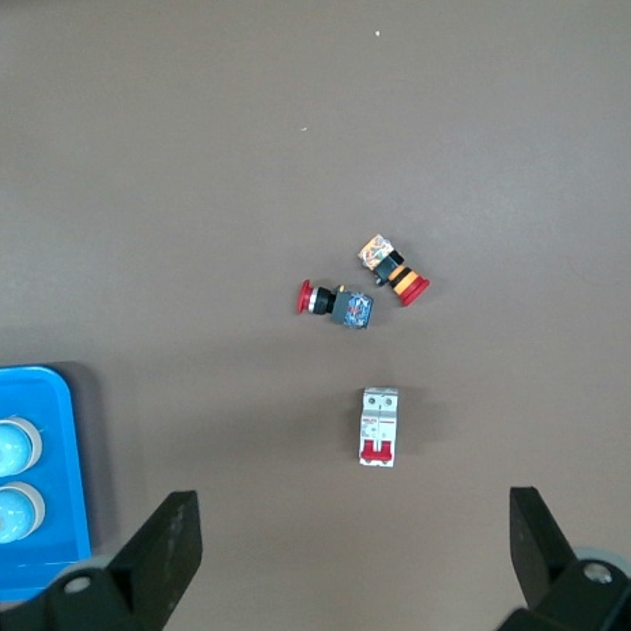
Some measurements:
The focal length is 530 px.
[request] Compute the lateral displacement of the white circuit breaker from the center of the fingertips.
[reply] 0.4 centimeters right
